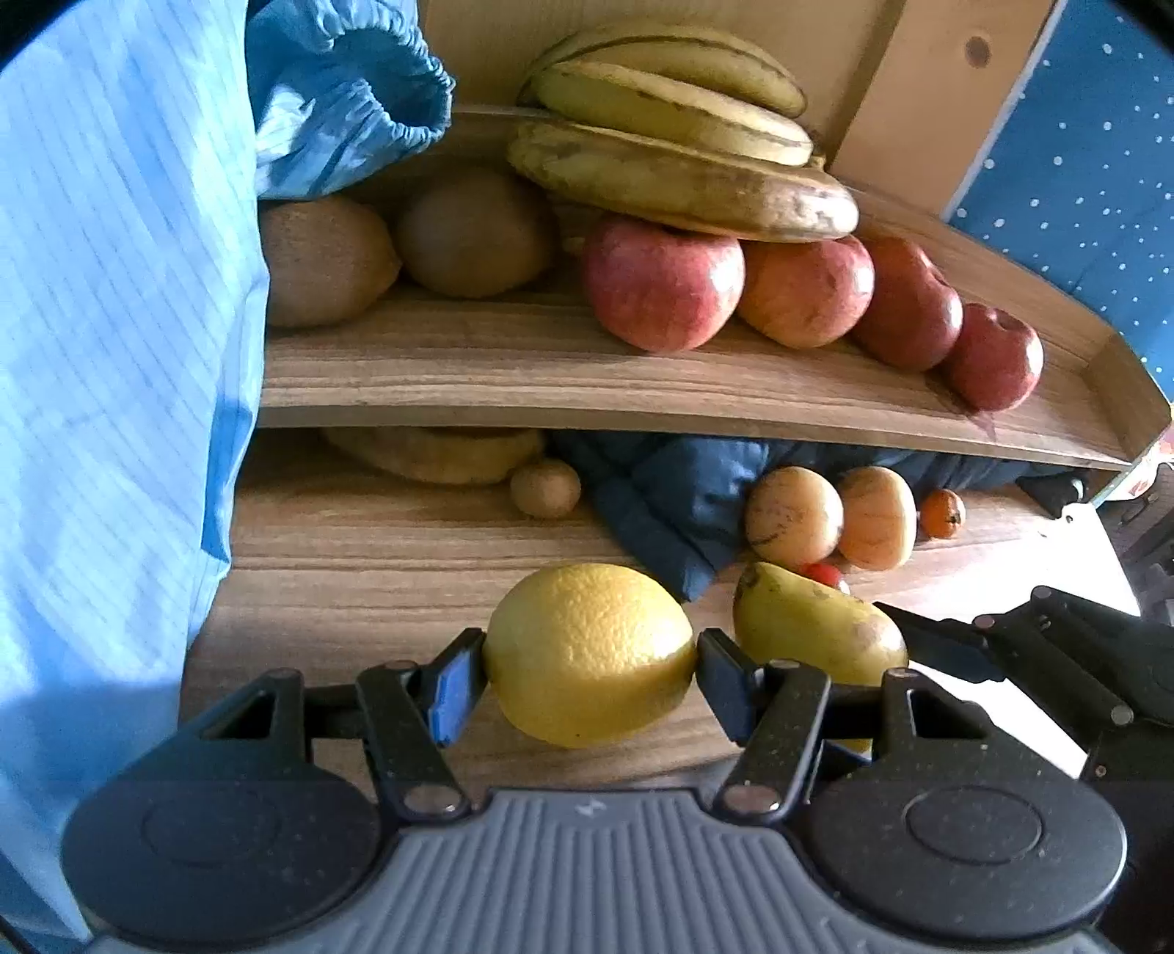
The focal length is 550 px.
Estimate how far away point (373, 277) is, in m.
0.179
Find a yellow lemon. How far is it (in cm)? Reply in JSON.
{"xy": [589, 650], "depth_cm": 12.5}
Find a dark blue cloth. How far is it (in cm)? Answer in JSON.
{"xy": [676, 507], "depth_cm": 23.0}
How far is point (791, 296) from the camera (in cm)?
20.8
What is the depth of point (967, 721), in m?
0.067
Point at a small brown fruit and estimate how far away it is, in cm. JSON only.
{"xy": [545, 487], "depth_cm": 23.0}
